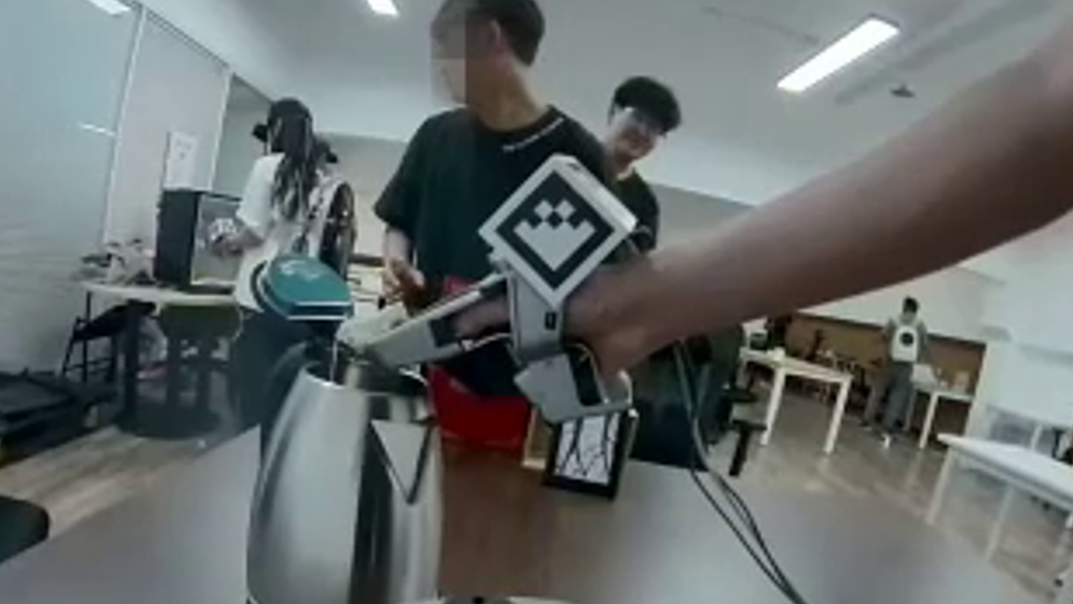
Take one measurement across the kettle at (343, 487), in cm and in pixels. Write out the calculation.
Actual span ~ 12.5 cm
Edges: (255, 487), (439, 487)
Span in the image = 439 - 255 = 184 px
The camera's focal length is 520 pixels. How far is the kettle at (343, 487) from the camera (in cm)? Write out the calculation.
Depth = focal length * actual span / span in the image = 520 * 12.5 / 184 = 35.3 cm
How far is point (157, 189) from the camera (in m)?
3.086
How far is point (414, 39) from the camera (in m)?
4.503
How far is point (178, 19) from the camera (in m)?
2.825
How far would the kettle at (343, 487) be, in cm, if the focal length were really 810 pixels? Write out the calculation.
Depth = focal length * actual span / span in the image = 810 * 12.5 / 184 = 55.0 cm
